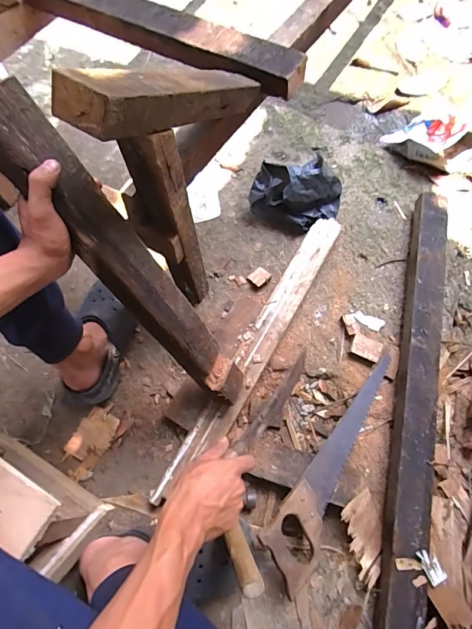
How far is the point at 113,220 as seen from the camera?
0.458 m

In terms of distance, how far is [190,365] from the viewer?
591 mm

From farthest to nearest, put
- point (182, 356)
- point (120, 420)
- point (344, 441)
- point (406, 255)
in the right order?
point (406, 255) > point (120, 420) > point (344, 441) > point (182, 356)

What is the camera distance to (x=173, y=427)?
73.4 centimetres

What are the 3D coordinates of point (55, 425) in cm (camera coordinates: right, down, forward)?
(-34.9, 21.5, 73.7)

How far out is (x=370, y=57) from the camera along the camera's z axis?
107.9cm

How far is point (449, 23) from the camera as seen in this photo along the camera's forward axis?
3.676ft

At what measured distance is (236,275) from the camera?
829mm

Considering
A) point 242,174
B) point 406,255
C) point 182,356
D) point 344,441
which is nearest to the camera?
point 182,356

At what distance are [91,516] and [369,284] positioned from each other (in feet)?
2.246

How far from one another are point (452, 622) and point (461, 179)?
2.892 feet

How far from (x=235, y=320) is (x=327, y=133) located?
586 millimetres

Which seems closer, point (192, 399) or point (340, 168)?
point (192, 399)

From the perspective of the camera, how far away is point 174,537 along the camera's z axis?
37.9cm

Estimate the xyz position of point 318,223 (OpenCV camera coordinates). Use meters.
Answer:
(0.181, -0.199, 0.829)

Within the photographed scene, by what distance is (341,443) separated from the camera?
65.2 cm

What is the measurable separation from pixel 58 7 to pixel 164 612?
0.912 metres

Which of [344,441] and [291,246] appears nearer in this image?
[344,441]

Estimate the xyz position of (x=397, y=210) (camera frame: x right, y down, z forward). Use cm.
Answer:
(37.5, -24.1, 88.0)

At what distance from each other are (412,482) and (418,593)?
0.153 m

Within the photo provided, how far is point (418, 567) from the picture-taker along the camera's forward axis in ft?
1.883

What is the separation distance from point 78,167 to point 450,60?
115.2cm
